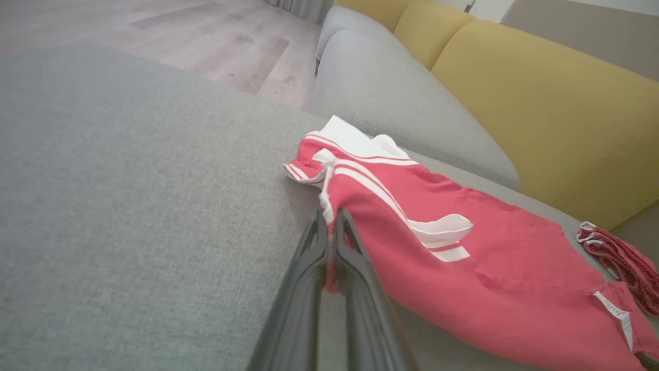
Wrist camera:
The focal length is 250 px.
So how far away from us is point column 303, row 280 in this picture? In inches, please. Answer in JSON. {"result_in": 2.8}
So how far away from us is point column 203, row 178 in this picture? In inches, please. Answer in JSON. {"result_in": 7.9}
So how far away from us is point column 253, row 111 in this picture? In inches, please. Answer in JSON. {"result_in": 12.2}
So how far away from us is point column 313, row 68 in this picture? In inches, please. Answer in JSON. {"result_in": 69.0}
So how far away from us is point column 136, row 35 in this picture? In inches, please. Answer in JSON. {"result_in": 44.9}
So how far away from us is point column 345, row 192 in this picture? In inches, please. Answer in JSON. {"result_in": 4.7}
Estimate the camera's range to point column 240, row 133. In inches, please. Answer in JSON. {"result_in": 10.3}
